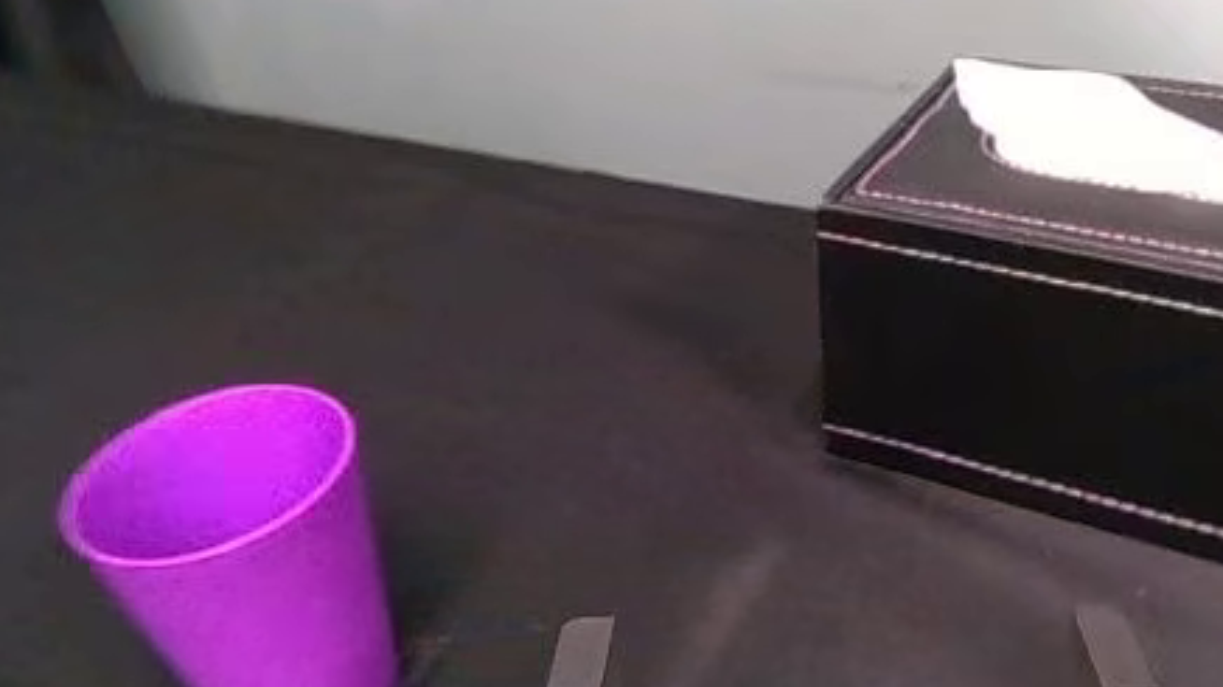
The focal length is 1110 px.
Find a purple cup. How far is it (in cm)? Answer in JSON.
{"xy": [217, 517], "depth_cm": 29.3}
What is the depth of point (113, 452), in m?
0.266
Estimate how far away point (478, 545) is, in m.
0.346
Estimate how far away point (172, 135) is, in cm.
63.8
